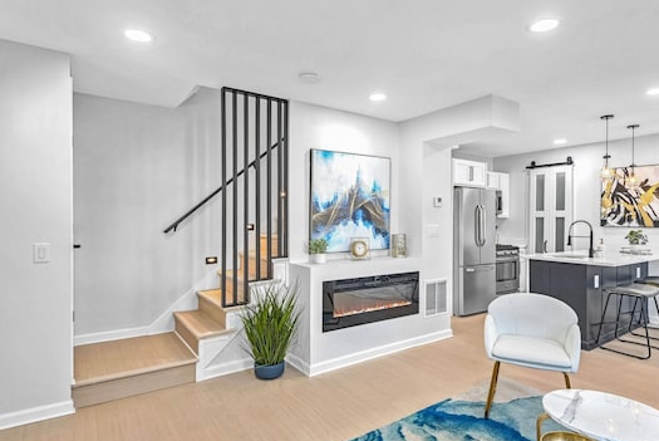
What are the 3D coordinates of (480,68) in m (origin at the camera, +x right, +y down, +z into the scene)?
(1.13, -1.14, 2.87)

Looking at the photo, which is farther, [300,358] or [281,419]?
[300,358]

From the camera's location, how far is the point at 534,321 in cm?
287

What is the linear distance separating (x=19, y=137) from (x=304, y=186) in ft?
7.16

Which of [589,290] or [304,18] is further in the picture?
[589,290]

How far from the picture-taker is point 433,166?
437 cm

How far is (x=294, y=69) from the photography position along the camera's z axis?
9.76 feet

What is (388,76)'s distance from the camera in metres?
3.06

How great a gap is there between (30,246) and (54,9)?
147 cm

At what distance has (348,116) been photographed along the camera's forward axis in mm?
4150

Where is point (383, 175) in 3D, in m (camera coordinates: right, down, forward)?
(0.62, -0.52, 4.43)

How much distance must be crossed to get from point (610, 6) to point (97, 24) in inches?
112

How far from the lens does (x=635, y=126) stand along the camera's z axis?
454 cm

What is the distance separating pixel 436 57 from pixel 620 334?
13.4 ft

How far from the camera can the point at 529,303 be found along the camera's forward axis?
2.89m

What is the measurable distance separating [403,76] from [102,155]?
289 centimetres

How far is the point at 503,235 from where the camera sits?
701 cm

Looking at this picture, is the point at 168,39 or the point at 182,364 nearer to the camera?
the point at 168,39

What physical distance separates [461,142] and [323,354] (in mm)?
2551

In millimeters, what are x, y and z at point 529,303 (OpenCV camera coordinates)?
(1493, 617, 2890)

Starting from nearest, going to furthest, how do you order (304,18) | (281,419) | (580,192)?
(304,18), (281,419), (580,192)

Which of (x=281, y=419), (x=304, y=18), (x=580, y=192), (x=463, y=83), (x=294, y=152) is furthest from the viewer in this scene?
(x=580, y=192)

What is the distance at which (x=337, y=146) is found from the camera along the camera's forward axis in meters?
4.07
